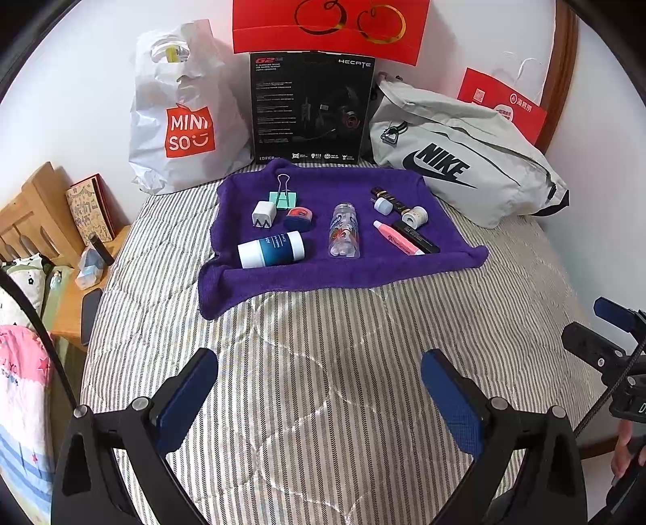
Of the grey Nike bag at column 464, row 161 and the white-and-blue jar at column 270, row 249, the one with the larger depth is the grey Nike bag.
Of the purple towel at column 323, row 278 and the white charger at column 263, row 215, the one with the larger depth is the white charger.
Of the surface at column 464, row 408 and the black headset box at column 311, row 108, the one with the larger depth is the black headset box at column 311, row 108.
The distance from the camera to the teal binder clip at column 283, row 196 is 36.0cm.
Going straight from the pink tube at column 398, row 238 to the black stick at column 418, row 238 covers 3.5cm.
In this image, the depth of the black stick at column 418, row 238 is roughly 33.5cm.
